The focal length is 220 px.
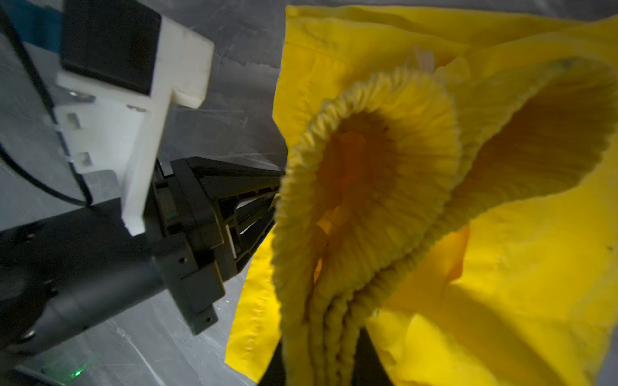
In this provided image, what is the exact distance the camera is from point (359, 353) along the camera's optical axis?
0.07 metres

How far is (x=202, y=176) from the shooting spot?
0.13 meters

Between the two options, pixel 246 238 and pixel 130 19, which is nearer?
pixel 130 19

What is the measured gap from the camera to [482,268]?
0.14m

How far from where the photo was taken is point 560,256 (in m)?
0.12

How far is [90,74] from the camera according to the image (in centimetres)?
7.6

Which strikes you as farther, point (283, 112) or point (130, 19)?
point (283, 112)

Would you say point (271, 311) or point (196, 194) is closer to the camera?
point (196, 194)

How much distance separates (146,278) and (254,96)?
0.14 meters

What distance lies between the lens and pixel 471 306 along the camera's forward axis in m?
0.14

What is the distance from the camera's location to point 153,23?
0.08m

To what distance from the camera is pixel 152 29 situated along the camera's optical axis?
0.08m

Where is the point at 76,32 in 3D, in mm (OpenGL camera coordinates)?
(-82, 48, -72)

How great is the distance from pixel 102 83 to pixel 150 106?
0.01m

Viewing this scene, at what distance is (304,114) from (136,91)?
0.09 meters

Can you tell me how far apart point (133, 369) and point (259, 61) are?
35.8cm

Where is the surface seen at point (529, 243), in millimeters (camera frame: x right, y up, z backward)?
(124, -32, -129)
